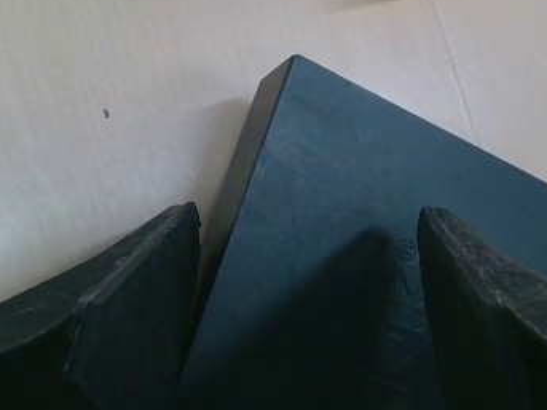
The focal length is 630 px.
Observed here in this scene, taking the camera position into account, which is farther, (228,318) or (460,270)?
(228,318)

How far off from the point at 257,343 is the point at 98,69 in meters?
0.085

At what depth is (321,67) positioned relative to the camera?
0.477 feet

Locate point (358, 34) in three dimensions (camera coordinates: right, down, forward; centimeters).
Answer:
(2.7, -5.5, 19.7)

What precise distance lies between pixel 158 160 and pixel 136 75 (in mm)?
24

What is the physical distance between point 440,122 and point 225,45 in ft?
0.250

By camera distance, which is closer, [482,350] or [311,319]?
[482,350]

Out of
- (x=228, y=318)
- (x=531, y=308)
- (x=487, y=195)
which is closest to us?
(x=531, y=308)

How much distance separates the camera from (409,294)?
14.5 cm

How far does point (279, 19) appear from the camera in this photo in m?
0.188

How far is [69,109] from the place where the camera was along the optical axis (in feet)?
0.539

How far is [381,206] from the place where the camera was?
0.145 meters

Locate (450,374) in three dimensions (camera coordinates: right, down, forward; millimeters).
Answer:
(32, 31, 113)

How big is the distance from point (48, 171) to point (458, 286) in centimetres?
10.7

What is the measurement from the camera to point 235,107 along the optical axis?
0.590 ft

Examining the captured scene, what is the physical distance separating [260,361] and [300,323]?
11 millimetres

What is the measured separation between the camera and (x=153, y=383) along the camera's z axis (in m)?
0.116

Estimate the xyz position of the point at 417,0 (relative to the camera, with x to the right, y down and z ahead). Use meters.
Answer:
(0.049, -0.070, 0.207)

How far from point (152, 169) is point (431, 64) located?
101 mm

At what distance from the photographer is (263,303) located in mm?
134

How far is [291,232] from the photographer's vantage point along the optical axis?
13.8cm

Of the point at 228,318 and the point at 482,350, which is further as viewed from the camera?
the point at 228,318

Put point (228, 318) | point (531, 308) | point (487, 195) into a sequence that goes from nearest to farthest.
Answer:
point (531, 308) < point (228, 318) < point (487, 195)
